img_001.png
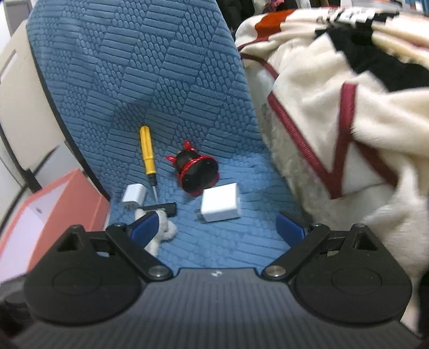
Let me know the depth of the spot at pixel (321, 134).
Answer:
17.3 cm
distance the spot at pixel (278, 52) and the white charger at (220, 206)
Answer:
28.3 cm
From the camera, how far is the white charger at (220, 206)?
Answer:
28.7 cm
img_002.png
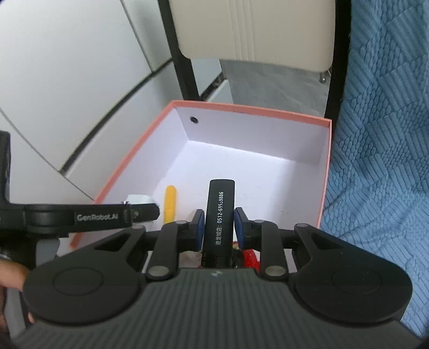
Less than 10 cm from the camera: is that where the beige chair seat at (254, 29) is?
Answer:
no
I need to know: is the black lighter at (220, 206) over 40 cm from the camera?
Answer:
no
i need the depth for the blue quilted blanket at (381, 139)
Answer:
25.7 cm
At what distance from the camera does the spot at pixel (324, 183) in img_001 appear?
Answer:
16.6 cm
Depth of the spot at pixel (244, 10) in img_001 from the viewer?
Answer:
100.3 cm
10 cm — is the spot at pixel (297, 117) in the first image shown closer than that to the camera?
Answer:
no
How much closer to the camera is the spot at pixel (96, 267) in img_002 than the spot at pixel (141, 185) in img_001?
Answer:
34.7 cm
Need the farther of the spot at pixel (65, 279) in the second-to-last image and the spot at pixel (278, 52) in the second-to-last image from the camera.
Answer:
the spot at pixel (278, 52) in the second-to-last image
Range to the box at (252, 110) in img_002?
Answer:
33.1 cm
